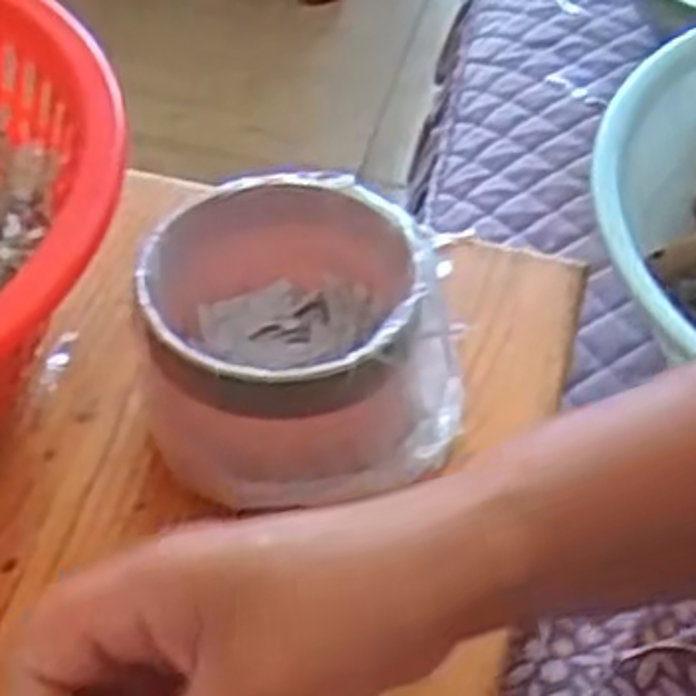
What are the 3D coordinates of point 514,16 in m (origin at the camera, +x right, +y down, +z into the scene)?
(0.126, -0.250, 0.962)

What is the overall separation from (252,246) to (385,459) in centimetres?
11.6

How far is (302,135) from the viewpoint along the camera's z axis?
1.617 m

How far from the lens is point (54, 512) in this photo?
54.0 cm

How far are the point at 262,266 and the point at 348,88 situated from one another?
110.7 cm

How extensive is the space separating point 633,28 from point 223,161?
744 mm

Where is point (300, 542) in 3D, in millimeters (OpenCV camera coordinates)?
(-13, 52, 344)

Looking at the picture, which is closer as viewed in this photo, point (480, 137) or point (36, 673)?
point (36, 673)

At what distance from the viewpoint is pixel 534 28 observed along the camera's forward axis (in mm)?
939

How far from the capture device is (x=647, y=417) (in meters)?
0.389

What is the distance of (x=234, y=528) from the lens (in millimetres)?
354

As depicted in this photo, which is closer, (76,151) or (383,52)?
(76,151)

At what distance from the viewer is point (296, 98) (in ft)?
5.383

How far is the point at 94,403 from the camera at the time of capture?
22.76 inches

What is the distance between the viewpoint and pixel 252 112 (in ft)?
5.287

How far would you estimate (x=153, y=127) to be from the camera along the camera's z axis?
1.545 m

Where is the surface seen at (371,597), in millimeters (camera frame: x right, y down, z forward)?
(6, 65, 334)

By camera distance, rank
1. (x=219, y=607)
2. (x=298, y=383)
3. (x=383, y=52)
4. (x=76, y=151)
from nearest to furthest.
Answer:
(x=219, y=607), (x=298, y=383), (x=76, y=151), (x=383, y=52)

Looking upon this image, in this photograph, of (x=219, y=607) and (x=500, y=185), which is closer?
(x=219, y=607)

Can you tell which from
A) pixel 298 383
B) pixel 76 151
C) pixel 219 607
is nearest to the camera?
pixel 219 607

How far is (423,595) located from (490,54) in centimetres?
67.3

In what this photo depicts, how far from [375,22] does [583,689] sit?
1368 millimetres

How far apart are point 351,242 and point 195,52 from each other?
126.3cm
